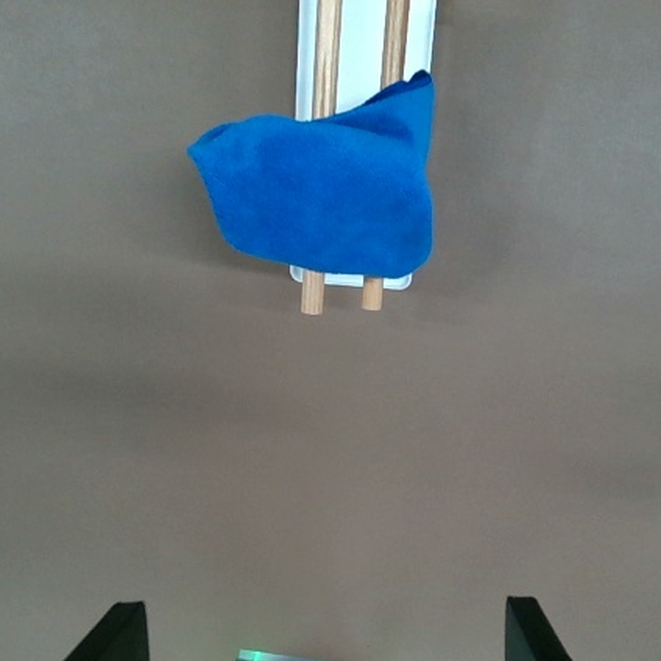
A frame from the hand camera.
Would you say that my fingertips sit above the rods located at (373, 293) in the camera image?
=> No
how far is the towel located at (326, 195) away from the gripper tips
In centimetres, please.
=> 25.7 cm
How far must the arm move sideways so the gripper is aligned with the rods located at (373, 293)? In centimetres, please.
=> 1.4 cm to the right
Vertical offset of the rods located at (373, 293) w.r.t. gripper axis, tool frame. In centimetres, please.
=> 10.1 cm up
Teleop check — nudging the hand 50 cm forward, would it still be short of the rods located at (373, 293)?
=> No
